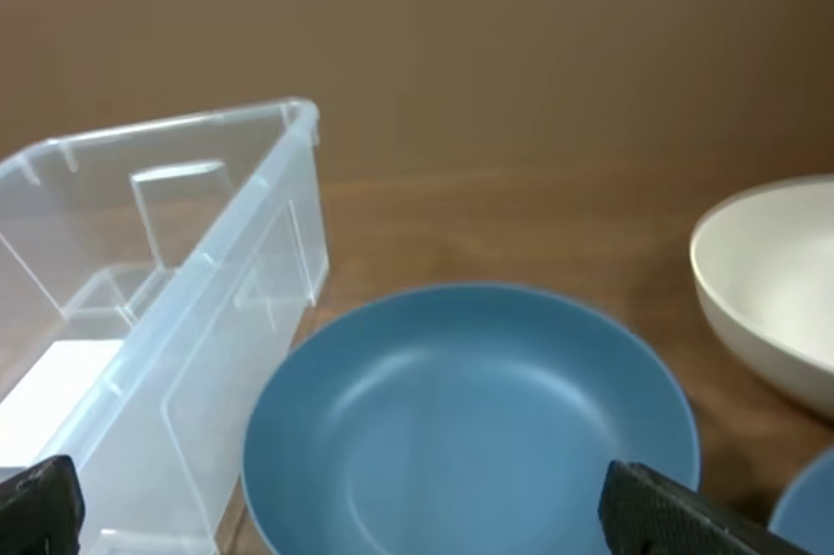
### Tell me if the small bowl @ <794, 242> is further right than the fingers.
yes

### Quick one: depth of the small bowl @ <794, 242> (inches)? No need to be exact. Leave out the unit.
14

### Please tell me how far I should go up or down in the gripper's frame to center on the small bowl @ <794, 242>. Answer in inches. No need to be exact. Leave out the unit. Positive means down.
2

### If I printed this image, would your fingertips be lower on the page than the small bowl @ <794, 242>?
yes

